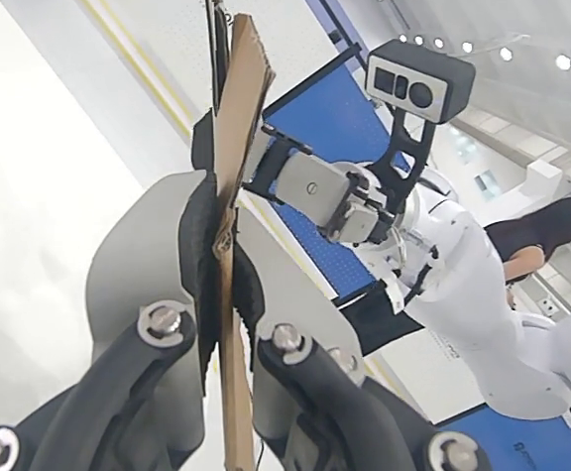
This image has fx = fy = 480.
how about the cardboard at (x=236, y=152), is it farther than 8 in from the camera
Answer yes or no.
No.
What is the distance between the camera and the surface at (x=334, y=317)?
Looks like 4.1 in.
I'd like the distance from the camera to the surface at (x=563, y=22).
228.9 in from the camera.
The surface at (x=379, y=334) — depth?
Roughly 94.3 in.
Tell me if the surface at (x=154, y=262) is nearer to the camera than 5.7 in. Answer yes or no.
Yes.
Tell me: the surface at (x=44, y=243) or the surface at (x=178, y=357), which is nearer the camera?
The surface at (x=178, y=357) is the nearer one.
